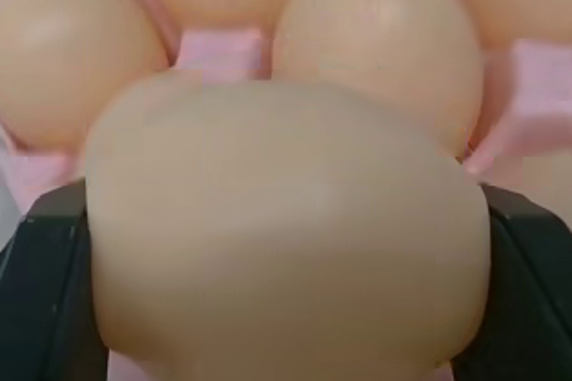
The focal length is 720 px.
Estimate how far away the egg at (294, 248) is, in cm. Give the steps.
Real size ≈ 4.4 cm
Edge pixels: (91, 234), (489, 262)
Apparent size = √((489 − 91)² + (262 − 234)²) = 399 px
Distance from the camera = focal length × real size ÷ apparent size = 720 × 4.4 ÷ 399 = 7.9 cm
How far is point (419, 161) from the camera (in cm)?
7.9
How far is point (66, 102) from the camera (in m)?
0.138
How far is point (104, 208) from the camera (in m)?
0.081
